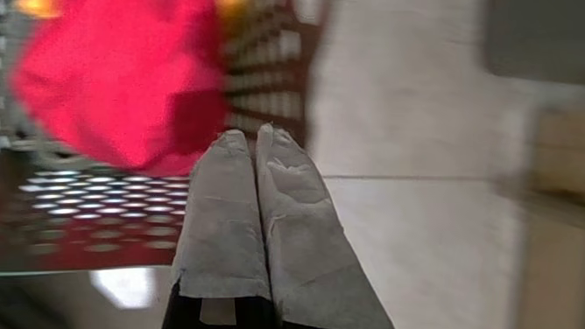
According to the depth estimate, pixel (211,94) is 0.49 m from the camera.
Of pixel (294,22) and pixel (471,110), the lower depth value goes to pixel (294,22).
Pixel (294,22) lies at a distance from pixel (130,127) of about 0.19 m.
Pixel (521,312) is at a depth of 0.78 m.
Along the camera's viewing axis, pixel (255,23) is 0.46 m out.
